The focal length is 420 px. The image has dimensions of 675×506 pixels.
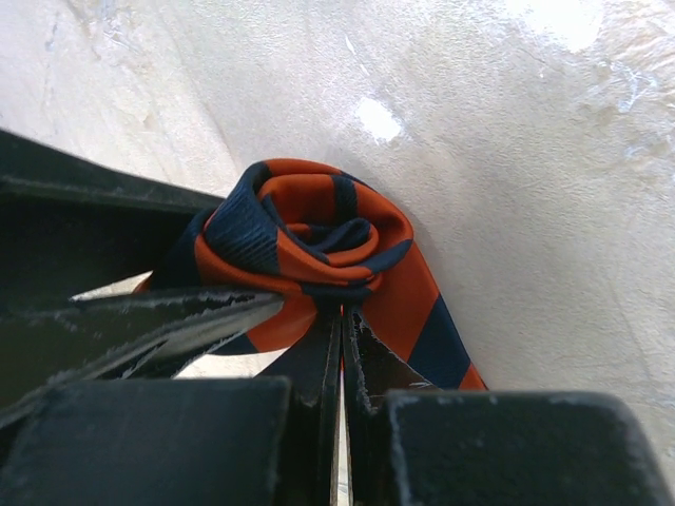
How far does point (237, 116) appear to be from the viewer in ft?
0.555

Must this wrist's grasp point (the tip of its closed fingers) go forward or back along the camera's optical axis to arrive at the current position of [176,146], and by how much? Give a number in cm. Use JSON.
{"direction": "forward", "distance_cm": 4.3}

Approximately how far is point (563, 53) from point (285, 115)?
3.71 inches

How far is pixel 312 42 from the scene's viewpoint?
144 mm

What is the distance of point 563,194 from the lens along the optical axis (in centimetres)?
11.5

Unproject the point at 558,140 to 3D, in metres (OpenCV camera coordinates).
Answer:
(0.058, -0.033, 0.113)

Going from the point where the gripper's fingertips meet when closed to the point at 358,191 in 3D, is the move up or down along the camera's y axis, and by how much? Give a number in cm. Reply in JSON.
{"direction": "up", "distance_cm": 3.8}

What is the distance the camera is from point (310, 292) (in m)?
0.105

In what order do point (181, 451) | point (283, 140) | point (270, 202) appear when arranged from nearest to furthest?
point (181, 451) → point (270, 202) → point (283, 140)

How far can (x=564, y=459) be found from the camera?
30 millimetres

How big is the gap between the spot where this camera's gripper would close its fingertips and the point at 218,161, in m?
0.087

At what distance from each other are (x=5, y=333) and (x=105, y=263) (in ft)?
0.144

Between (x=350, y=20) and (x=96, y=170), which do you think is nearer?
(x=96, y=170)

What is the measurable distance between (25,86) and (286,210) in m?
0.247

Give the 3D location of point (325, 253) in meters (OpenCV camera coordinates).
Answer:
(-0.006, -0.002, 0.113)

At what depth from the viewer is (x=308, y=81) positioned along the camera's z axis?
14.9 cm

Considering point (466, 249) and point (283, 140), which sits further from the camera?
point (283, 140)

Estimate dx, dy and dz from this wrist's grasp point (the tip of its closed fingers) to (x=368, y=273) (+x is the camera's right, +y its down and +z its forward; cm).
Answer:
(0.7, -1.4, -3.8)

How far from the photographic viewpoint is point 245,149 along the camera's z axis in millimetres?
171

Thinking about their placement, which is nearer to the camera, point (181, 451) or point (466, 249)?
point (181, 451)

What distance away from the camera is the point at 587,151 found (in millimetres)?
110

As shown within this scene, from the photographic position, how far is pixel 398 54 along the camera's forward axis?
0.426ft

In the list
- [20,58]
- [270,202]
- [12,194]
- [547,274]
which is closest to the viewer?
[12,194]

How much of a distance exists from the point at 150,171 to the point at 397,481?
0.695ft

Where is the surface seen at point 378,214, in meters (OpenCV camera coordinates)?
(0.010, -0.014, 0.127)

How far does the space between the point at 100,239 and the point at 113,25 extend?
6.38 inches

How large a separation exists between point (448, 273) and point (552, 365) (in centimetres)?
4.2
